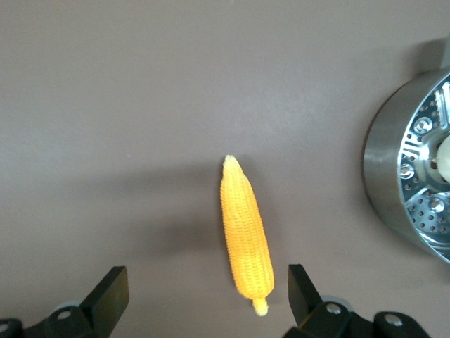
1. Can you tell whether the corn is broader than 2.9 inches?
nope
